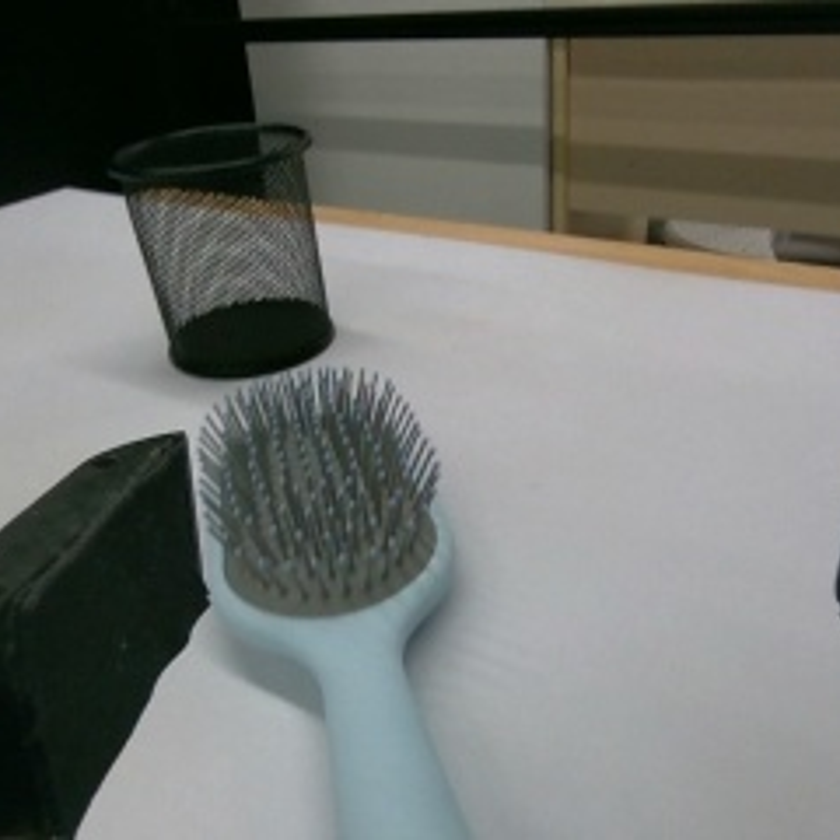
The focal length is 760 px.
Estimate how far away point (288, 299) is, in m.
0.352
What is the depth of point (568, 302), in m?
0.411
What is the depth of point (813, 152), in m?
1.304
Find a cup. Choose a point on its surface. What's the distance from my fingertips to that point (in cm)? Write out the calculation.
Where the fingertips would meet: at (510, 463), depth ~ 11.2 cm
Cup: at (211, 180), depth ~ 30.9 cm
Ahead = object depth - fingertip depth = 30.9 - 11.2 = 19.7 cm
Right of the fingertips ~ -10.6 cm
Down from the fingertips ~ -10.4 cm
Total distance = sqrt(ahead**2 + right**2 + down**2) = sqrt(19.7**2 + (-10.6)**2 + (-10.4)**2) = 24.7 cm
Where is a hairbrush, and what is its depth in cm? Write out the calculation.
Position in the image: (330, 537)
Opposite edges: (218, 614), (438, 601)
Span in pixels = sqrt((438 - 218)**2 + (614 - 601)**2) = 220 px
True span ~ 5.9 cm
Distance from the camera = focal length * true span / span in pixels = 760 * 5.9 / 220 = 20.4 cm
